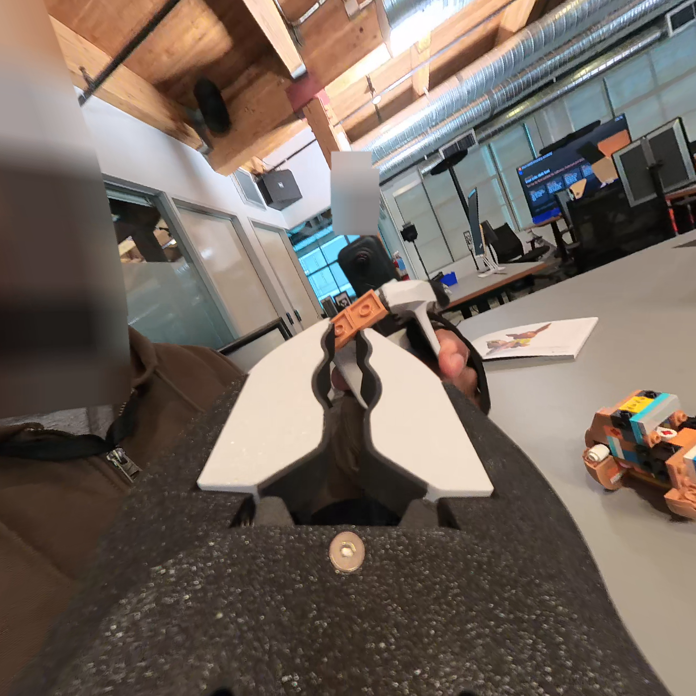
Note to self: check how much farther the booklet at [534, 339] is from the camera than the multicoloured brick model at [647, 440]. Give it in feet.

The gap is 1.0 feet.

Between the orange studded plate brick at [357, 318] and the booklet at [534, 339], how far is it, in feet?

Best guess: 1.4 feet.

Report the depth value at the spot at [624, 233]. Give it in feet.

Close to 6.6 feet.

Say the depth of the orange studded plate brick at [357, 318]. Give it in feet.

Approximately 0.5 feet.

